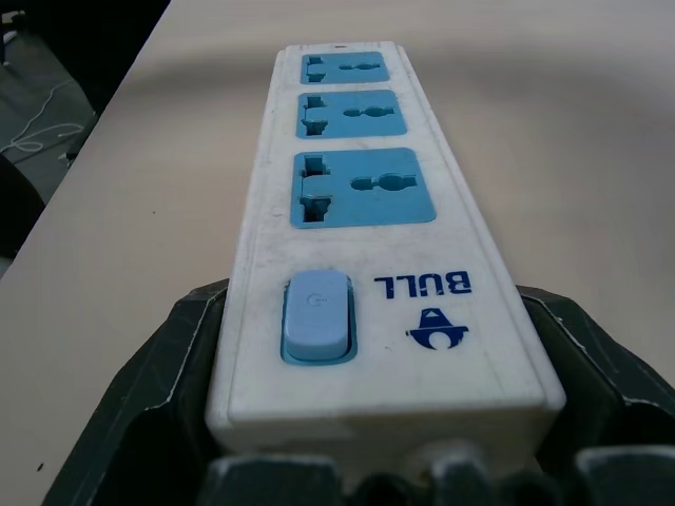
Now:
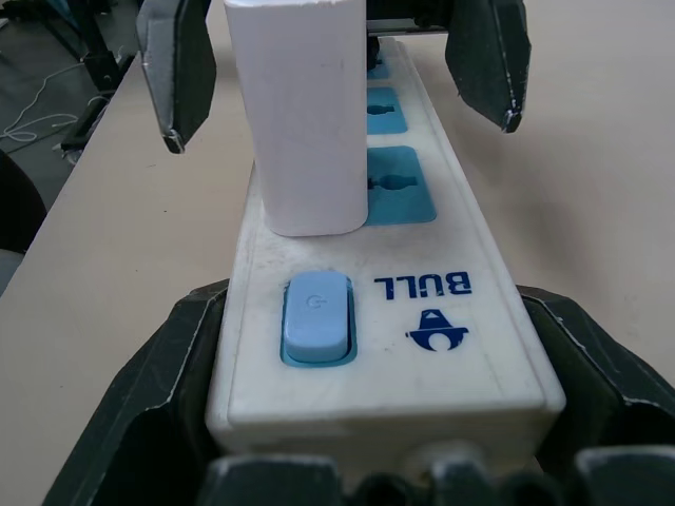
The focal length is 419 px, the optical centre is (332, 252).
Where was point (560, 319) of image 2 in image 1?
on the gripper
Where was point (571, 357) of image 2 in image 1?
on the gripper
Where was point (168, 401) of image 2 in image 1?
on the gripper
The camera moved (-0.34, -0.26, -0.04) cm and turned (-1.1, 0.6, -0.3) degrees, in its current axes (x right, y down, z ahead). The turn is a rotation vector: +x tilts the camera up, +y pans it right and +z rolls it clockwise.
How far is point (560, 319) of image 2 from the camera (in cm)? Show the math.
Same point in image 1: it moves with the camera, so can't triangulate
Estimated depth ≈ 7.2 cm
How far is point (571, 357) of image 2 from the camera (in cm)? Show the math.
Same point in image 1: it moves with the camera, so can't triangulate
Estimated depth ≈ 6.7 cm
